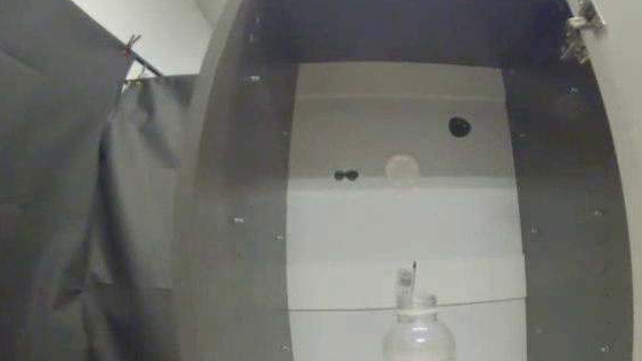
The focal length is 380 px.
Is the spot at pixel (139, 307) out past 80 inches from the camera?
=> No.
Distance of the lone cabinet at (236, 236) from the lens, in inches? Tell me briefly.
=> Roughly 14.1 inches from the viewpoint.
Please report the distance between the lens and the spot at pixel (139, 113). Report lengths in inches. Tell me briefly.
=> Approximately 50.0 inches.
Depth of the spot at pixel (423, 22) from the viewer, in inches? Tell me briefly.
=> 19.3 inches, roughly.
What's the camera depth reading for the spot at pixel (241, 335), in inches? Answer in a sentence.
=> I'd estimate 12.8 inches.
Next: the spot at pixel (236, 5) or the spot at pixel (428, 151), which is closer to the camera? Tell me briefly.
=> Going with the spot at pixel (236, 5).
